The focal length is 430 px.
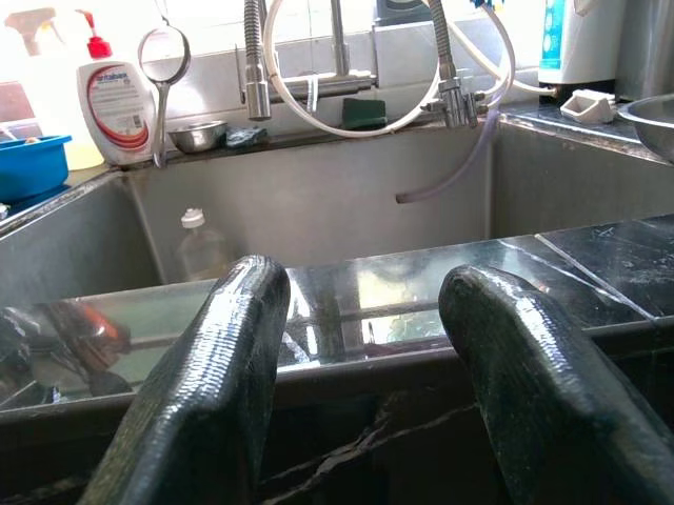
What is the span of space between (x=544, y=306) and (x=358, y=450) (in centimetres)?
10.1

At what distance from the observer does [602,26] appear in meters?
0.475

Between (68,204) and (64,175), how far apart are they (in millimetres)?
64

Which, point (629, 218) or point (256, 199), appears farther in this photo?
point (256, 199)

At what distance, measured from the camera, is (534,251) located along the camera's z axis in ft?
0.635

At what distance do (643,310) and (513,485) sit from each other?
0.099 m

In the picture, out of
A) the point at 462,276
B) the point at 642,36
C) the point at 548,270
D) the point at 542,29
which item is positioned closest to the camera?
the point at 462,276

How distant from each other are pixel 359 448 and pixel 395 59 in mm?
559

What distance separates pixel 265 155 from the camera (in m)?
0.577

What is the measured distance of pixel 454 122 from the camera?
46.5cm

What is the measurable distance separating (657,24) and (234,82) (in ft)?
1.611

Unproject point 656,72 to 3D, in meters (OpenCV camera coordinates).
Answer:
(0.310, -0.175, 0.416)

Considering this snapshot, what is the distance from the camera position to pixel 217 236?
0.568m

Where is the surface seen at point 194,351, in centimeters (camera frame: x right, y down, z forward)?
(-2.2, 1.5, 6.3)

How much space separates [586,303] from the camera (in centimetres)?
14.7

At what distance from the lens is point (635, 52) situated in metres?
0.440

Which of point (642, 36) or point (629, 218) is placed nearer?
point (629, 218)

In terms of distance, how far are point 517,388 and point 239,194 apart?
1.851 feet

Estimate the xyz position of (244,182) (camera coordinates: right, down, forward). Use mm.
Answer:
(-132, -94, 591)

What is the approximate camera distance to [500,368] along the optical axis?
75 millimetres

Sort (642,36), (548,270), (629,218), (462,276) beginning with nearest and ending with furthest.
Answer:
(462,276) → (548,270) → (629,218) → (642,36)

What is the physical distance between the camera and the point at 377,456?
150mm
